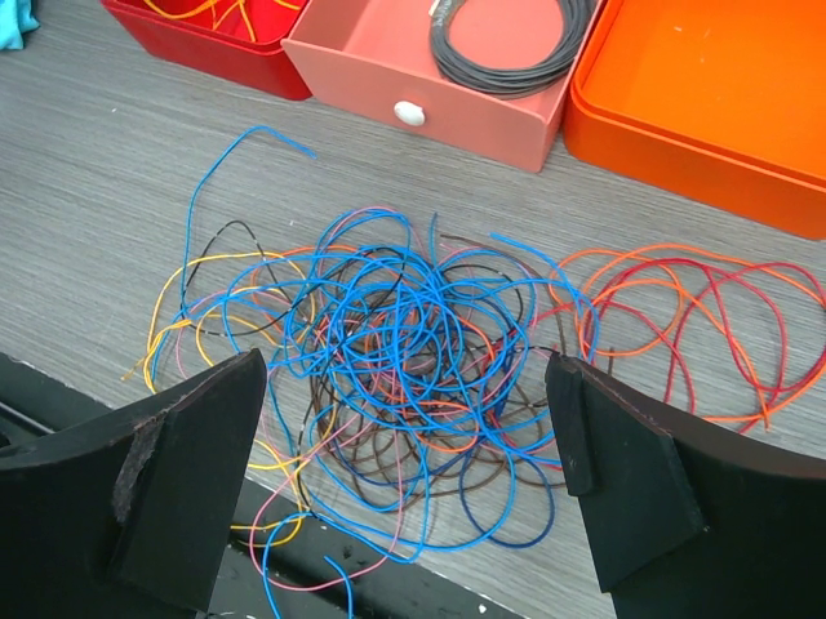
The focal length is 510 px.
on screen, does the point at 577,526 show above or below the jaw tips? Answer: Below
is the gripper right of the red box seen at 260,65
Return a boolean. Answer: True
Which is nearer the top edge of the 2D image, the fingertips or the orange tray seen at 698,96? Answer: The orange tray seen at 698,96
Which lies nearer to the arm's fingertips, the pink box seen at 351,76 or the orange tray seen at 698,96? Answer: The pink box
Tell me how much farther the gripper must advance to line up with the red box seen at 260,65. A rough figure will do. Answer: 282 millimeters
